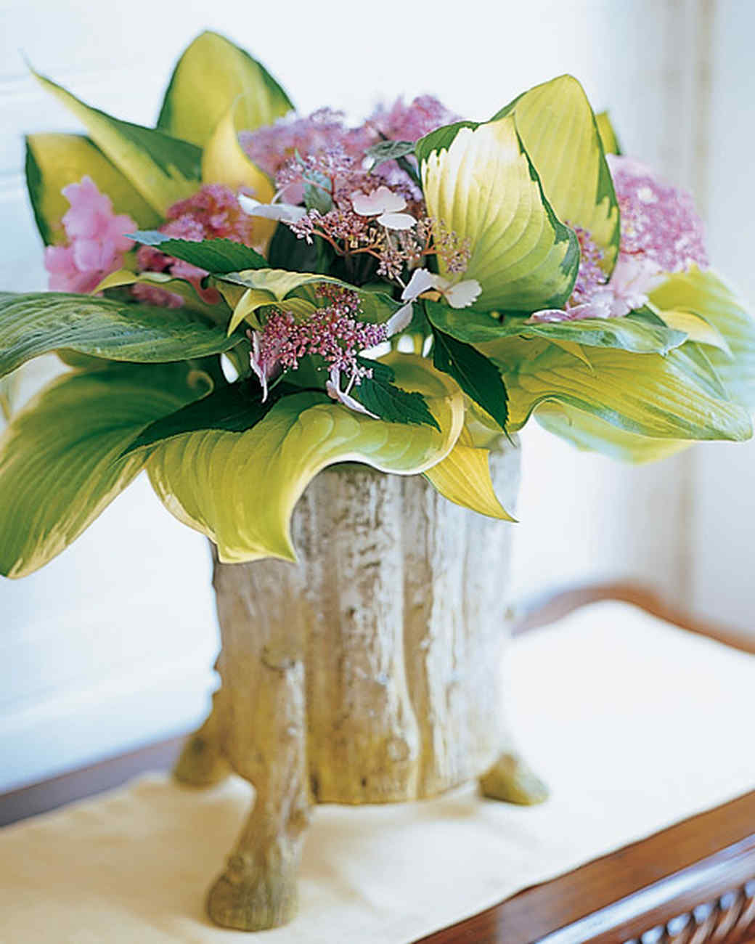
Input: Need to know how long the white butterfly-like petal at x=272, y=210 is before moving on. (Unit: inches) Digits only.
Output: 1.3
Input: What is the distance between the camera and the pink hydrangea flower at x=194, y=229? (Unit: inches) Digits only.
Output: 36.3
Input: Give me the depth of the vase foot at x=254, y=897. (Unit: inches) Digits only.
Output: 38.2
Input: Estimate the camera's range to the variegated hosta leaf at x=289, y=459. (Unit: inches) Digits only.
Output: 32.9
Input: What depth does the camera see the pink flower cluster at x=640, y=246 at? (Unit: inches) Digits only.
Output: 37.7
